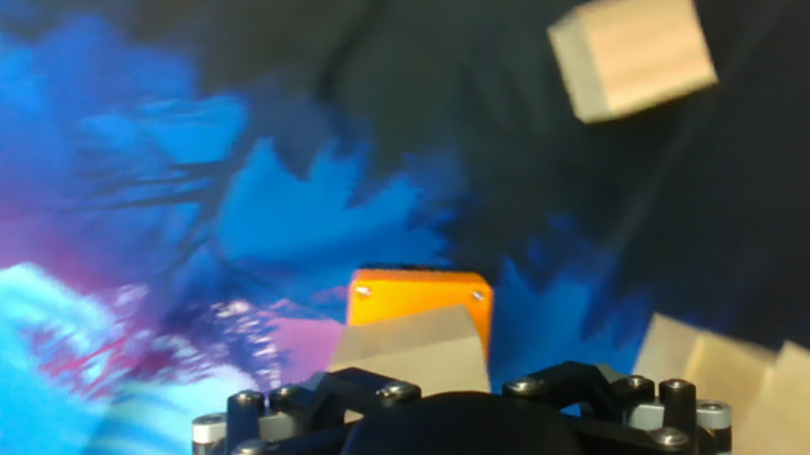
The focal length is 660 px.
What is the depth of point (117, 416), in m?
0.380
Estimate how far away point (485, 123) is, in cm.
40.5
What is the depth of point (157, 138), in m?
0.379
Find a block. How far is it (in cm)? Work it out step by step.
Pixel: (630, 43)
Opposite edges: (562, 74), (701, 26)
Apparent size = sqrt((701 - 562)**2 + (74 - 26)**2) = 147 px
Real size ~ 8.2 cm
Distance from the camera = focal length * real size / apparent size = 660 * 8.2 / 147 = 36.8 cm
